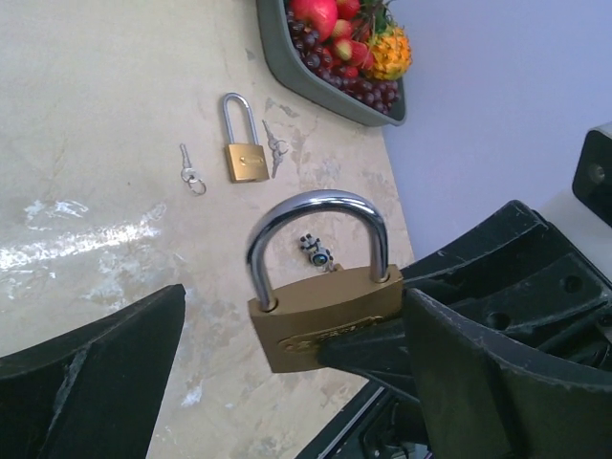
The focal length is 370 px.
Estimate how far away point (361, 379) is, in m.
0.588
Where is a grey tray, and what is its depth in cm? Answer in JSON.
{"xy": [288, 69], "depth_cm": 51.7}
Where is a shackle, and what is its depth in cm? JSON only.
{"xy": [317, 201], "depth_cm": 13.0}
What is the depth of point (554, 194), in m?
0.660
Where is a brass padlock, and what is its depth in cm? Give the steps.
Pixel: (296, 316)
Edges: (250, 300), (387, 255)
Size in pixels = √((387 − 250)² + (300 − 255)²) = 144 px
Real size ≈ 6.2 cm
Distance = focal length × real size ÷ size in pixels = 370 × 6.2 ÷ 144 = 15.9 cm
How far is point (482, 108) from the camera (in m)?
0.698
